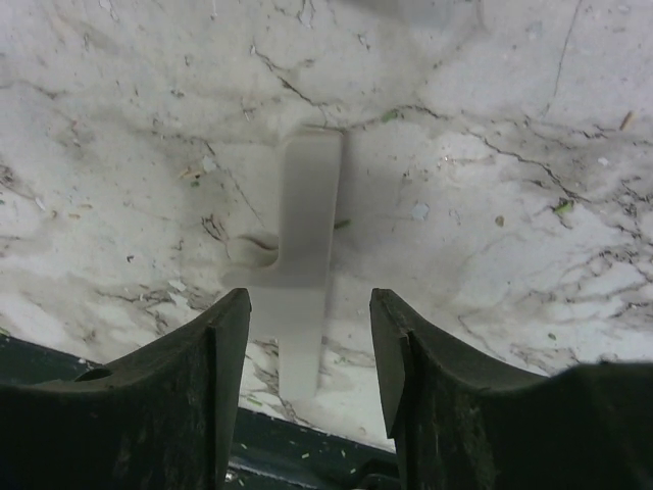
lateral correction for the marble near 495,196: 6.9 cm right.
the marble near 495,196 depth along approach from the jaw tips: 2.6 cm.
